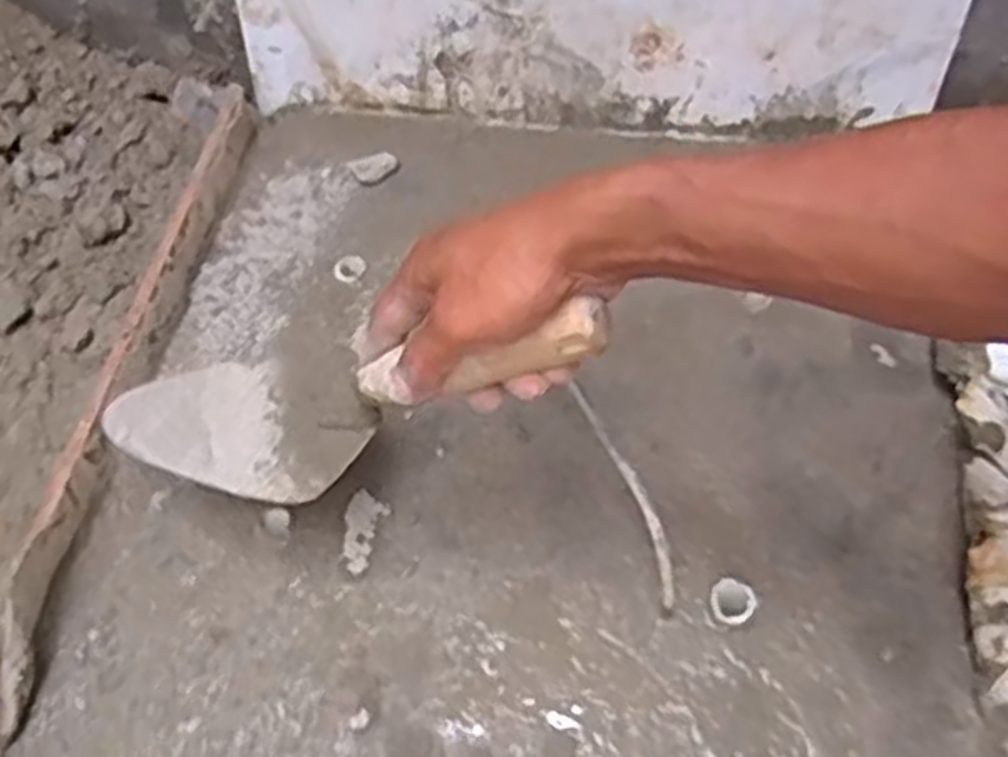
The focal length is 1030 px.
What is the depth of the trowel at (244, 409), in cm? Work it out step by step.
Edge pixels: (103, 432), (607, 339)
True span ~ 25.4 cm
Apparent span = sqrt((607 - 103)**2 + (432 - 339)**2) = 513 px
Depth = focal length * true span / apparent span = 1030 * 25.4 / 513 = 51.0 cm
